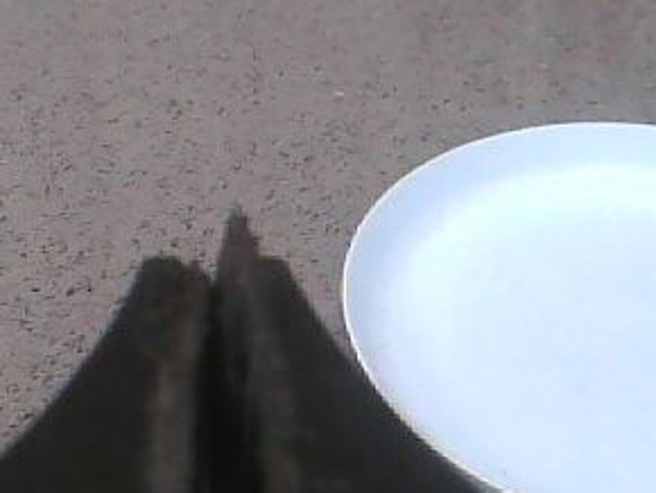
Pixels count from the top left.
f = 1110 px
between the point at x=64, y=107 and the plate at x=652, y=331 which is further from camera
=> Ranking the point at x=64, y=107 and the plate at x=652, y=331 by depth, the farther comes out as the point at x=64, y=107.
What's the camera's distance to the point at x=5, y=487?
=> Measured from the camera, the point at x=5, y=487 is 7.5 centimeters away.
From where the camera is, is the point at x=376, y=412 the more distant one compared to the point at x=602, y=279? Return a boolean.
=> false
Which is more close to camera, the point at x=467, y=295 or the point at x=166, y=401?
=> In this photo, of the point at x=467, y=295 and the point at x=166, y=401, the one closer to the camera is the point at x=166, y=401.
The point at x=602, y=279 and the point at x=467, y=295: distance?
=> distance from the point at x=602, y=279 to the point at x=467, y=295 is roughly 4.7 centimeters
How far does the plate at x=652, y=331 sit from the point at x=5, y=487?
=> A string stretched from the point at x=5, y=487 to the plate at x=652, y=331 would measure 33.4 centimeters.
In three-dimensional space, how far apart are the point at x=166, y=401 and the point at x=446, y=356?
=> In the real scene, the point at x=166, y=401 and the point at x=446, y=356 are separated by 29.6 centimeters, point to point.
